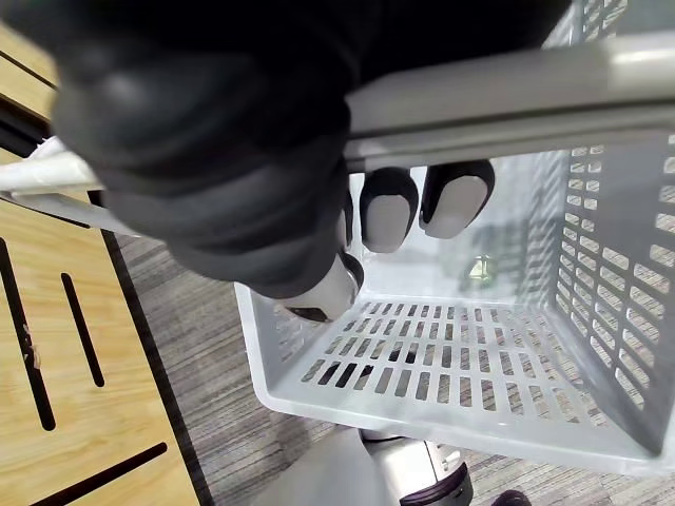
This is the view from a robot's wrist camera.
Which has more distance from the camera: the surface at <50, 312> or the surface at <460, 148>?
=> surface at <50, 312>
At what distance from the camera does the surface at <629, 112> appear? Measure in centimeters. Just the number.
=> 5.1
Report the depth value at the white plastic basket at pixel <474, 370>. Measure in centimeters. Just the number.
=> 23.3
Quick one: depth of the surface at <250, 486>? Measure in centimeters. Just the number.
=> 65.8
Please identify which of the surface at <480, 167> and the surface at <624, 342> is nearest the camera.
=> surface at <480, 167>
Estimate the distance from the camera to the surface at <169, 314>. Measure in centimeters. Just the number.
=> 73.9
